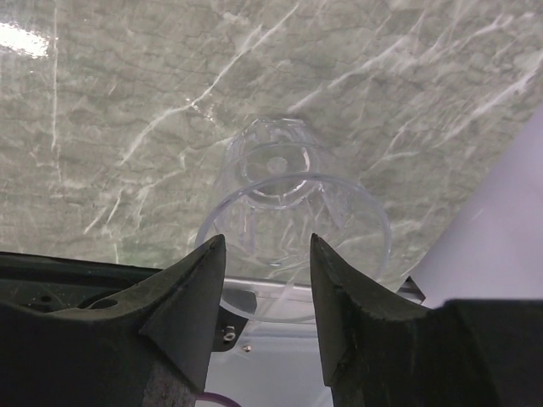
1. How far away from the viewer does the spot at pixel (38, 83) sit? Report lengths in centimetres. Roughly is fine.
The spot at pixel (38, 83) is at a depth of 16 centimetres.
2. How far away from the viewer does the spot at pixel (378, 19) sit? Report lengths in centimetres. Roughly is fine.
The spot at pixel (378, 19) is at a depth of 19 centimetres.
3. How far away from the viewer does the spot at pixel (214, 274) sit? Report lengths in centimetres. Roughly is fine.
The spot at pixel (214, 274) is at a depth of 12 centimetres.
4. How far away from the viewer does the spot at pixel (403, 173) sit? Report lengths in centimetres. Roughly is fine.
The spot at pixel (403, 173) is at a depth of 26 centimetres.
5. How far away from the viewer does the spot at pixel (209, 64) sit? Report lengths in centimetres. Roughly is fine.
The spot at pixel (209, 64) is at a depth of 18 centimetres.
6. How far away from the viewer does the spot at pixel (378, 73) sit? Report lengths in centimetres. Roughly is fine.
The spot at pixel (378, 73) is at a depth of 20 centimetres.
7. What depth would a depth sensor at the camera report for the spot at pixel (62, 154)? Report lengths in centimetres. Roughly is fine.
Seen from the camera, the spot at pixel (62, 154) lies at a depth of 18 centimetres.
